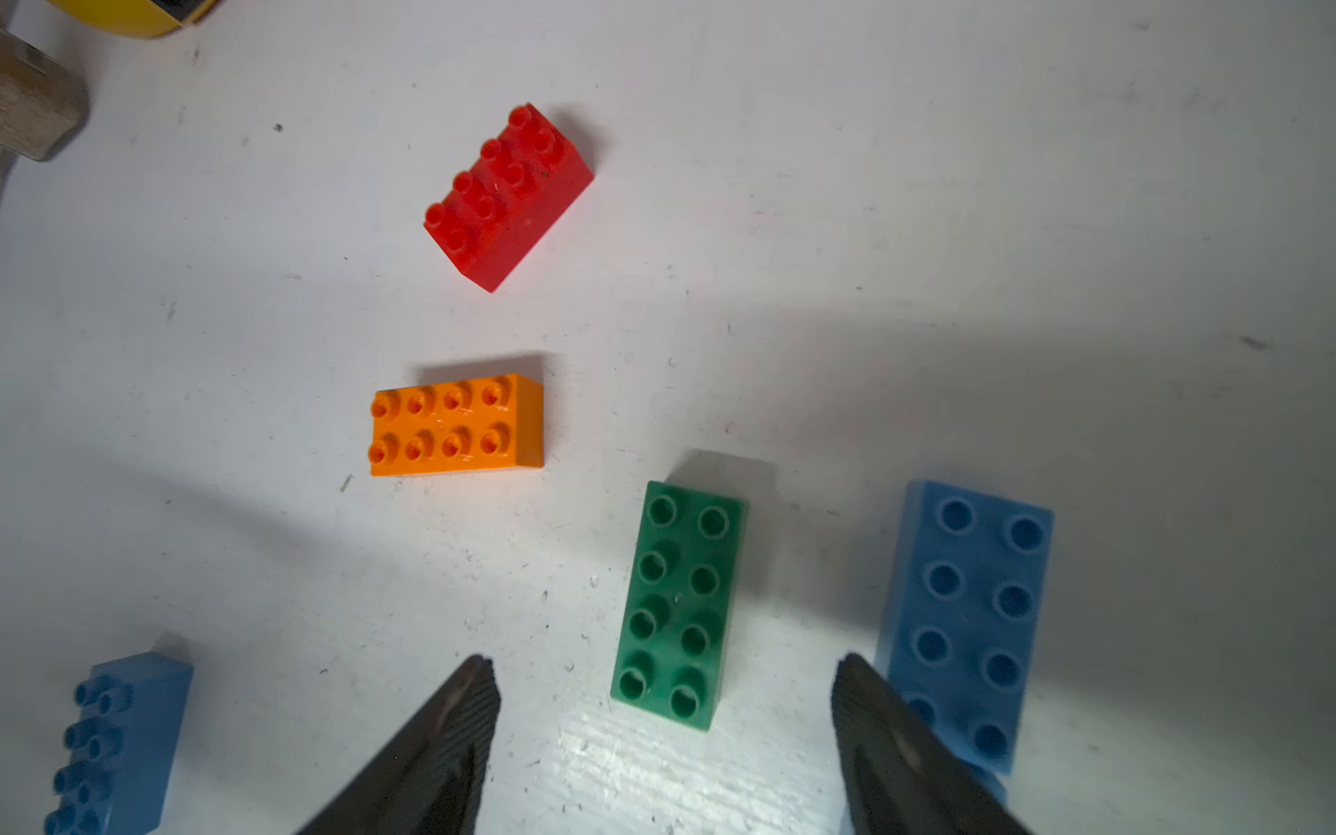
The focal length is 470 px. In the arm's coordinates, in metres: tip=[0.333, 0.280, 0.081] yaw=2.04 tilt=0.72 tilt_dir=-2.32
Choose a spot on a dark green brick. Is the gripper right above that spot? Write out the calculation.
Dark green brick: pixel (679, 604)
Where the gripper would land: (714, 626)
Error right in the picture ≈ -0.012 m
Error up in the picture ≈ 0.005 m
Picture right, in the arm's axes = (cos(yaw), sin(yaw)) = (cos(2.04), sin(2.04)) = (-0.452, 0.892)
Picture up, in the arm's axes = (-sin(yaw), cos(yaw)) = (-0.892, -0.452)
Move = error right × picture right + error up × picture up = -0.012 × (-0.452, 0.892) + 0.005 × (-0.892, -0.452) = (0.001, -0.013) m
New position = tip + move = (0.333, 0.280) + (0.001, -0.013) = (0.334, 0.267) m
Length of the move = √(0.001² + (-0.013)²) = 0.013 m
Lined up (within 0.02 m)? 0.013 < 0.02, so yes
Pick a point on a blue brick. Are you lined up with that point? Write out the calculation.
Blue brick: pixel (968, 621)
Where the gripper would land: (714, 626)
Error right in the picture ≈ 0.067 m
Error up in the picture ≈ 0.005 m
Picture right, in the arm's axes = (cos(yaw), sin(yaw)) = (cos(2.04), sin(2.04)) = (-0.452, 0.892)
Picture up, in the arm's axes = (-sin(yaw), cos(yaw)) = (-0.892, -0.452)
Move = error right × picture right + error up × picture up = 0.067 × (-0.452, 0.892) + 0.005 × (-0.892, -0.452) = (-0.035, 0.058) m
New position = tip + move = (0.333, 0.280) + (-0.035, 0.058) = (0.298, 0.338) m
Length of the move = √((-0.035)² + 0.058²) = 0.068 m
Lined up (within 0.02 m)? 0.068 ≥ 0.02, so no
